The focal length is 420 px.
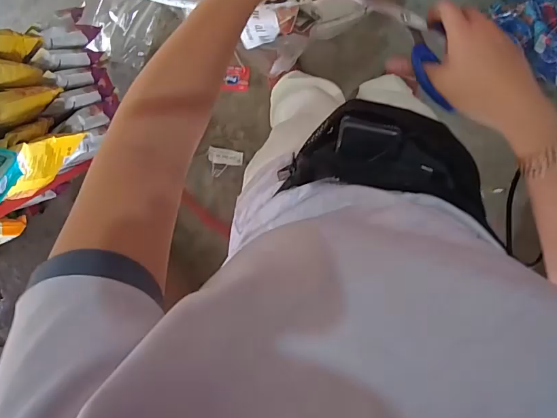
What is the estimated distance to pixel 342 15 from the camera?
0.735 metres

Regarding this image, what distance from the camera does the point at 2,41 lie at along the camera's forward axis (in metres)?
0.678

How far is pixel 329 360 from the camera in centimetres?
16.4

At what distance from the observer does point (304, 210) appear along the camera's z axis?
33.5cm

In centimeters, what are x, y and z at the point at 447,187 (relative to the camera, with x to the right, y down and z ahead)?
(15.7, -1.8, 36.8)

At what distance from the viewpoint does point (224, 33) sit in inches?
13.18

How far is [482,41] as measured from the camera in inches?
11.21

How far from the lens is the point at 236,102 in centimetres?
132.4

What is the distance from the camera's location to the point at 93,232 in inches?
9.01

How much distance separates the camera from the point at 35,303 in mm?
187
